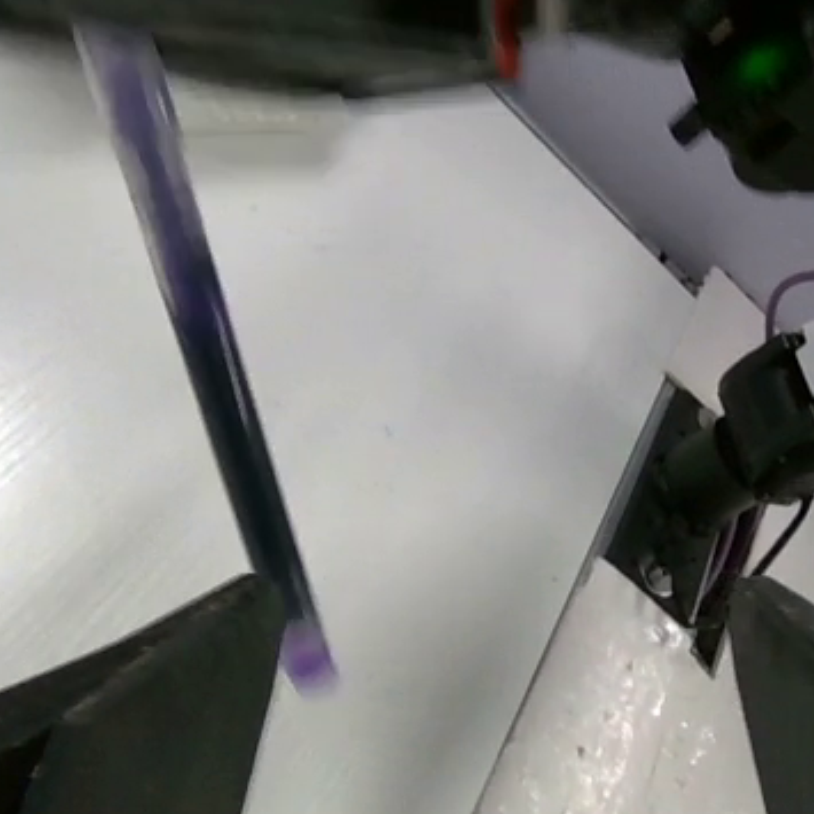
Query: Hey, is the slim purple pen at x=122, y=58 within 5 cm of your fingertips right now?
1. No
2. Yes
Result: 1. No
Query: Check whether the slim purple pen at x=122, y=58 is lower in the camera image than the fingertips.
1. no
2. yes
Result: 1. no
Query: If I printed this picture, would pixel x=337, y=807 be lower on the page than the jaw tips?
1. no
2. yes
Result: 2. yes
